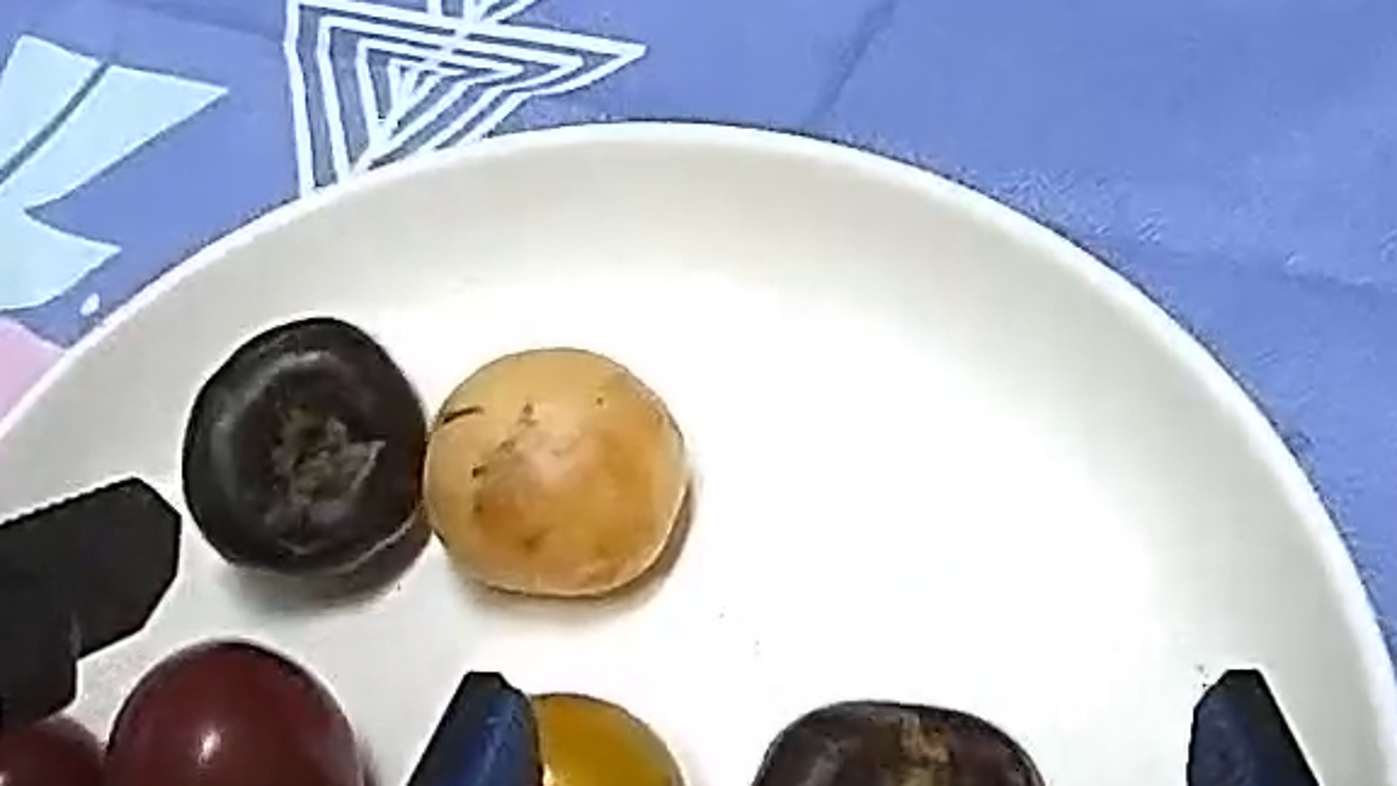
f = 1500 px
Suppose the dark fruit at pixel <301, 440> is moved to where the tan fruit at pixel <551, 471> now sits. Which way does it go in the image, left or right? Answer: Right.
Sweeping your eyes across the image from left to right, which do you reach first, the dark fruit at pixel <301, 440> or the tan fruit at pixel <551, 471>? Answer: The dark fruit.
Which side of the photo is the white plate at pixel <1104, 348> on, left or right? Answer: Right.
